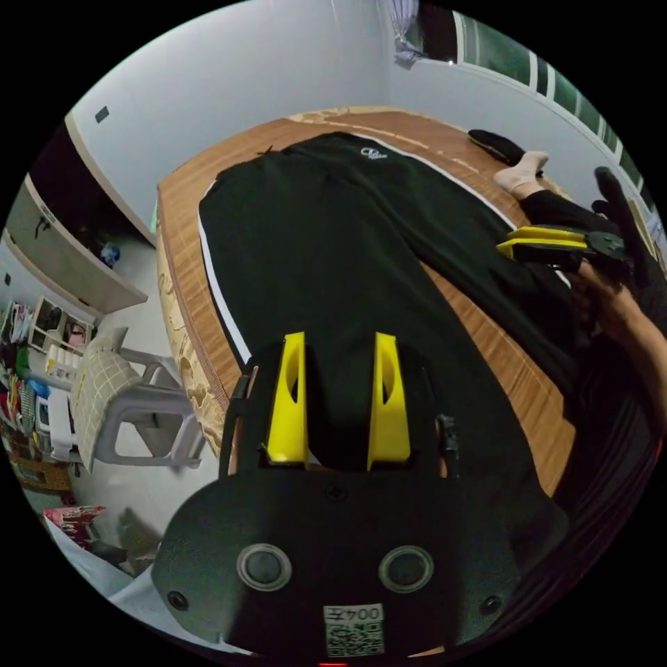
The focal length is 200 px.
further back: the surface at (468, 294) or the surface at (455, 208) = The surface at (455, 208)
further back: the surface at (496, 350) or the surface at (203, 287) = The surface at (203, 287)
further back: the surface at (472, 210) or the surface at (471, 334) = The surface at (472, 210)
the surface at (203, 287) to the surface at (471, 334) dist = 45 cm
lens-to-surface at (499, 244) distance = 28 cm
